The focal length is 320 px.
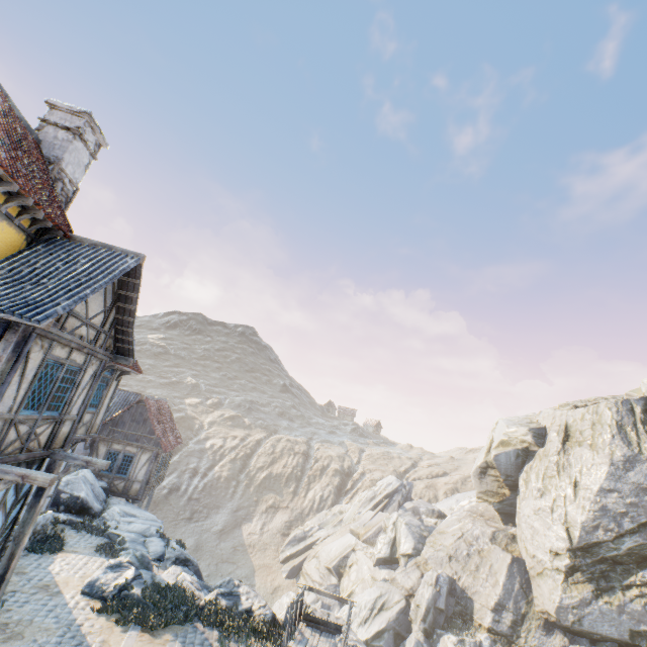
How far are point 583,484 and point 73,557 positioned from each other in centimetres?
2783

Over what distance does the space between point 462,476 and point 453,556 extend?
29.4m

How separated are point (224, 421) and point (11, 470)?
63615 mm

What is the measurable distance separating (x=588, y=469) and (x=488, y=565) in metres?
10.7

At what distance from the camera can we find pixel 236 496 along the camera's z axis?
44938mm

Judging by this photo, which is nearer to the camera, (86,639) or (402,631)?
(86,639)

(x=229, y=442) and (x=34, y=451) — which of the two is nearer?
(x=34, y=451)

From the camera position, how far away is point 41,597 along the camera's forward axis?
945cm

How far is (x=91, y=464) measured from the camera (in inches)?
358

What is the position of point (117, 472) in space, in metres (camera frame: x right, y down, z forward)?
(-12.76, 9.25, 20.06)

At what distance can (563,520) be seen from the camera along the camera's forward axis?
68.8 ft

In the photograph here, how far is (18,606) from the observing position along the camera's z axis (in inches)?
351

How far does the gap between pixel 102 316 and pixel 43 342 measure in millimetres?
2251

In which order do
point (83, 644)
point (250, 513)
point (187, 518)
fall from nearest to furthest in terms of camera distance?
point (83, 644) < point (187, 518) < point (250, 513)

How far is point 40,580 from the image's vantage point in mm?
10211

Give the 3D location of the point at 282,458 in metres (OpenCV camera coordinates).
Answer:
(-7.06, 23.26, 55.75)

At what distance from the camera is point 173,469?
45.4 metres

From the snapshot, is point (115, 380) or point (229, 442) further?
point (229, 442)

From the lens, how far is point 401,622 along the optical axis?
23.7 meters

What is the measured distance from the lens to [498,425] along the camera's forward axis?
33625 mm

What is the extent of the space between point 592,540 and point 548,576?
4074 mm

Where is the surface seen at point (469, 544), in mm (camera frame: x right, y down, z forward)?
(12291, 18585, 27219)

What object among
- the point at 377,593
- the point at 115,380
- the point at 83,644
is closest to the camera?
the point at 83,644
